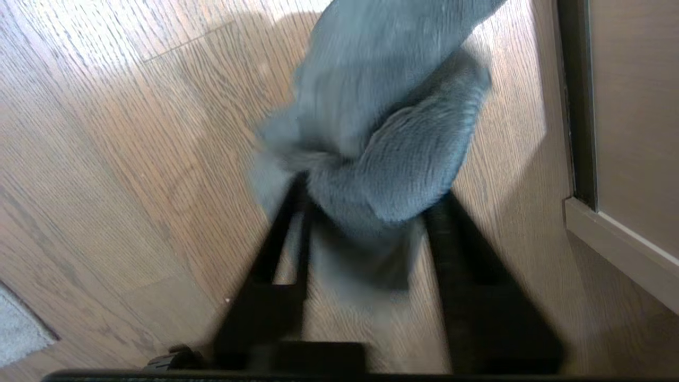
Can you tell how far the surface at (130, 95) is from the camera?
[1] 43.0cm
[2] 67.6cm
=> 1
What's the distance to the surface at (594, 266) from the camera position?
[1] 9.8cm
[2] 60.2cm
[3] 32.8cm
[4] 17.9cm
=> 2
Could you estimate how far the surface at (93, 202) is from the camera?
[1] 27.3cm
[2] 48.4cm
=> 2
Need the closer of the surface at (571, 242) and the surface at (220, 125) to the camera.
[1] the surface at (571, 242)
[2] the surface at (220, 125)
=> 2
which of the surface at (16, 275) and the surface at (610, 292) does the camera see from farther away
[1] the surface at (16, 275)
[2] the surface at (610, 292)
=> 2
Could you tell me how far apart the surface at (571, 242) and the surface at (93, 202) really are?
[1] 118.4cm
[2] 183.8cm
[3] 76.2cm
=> 3
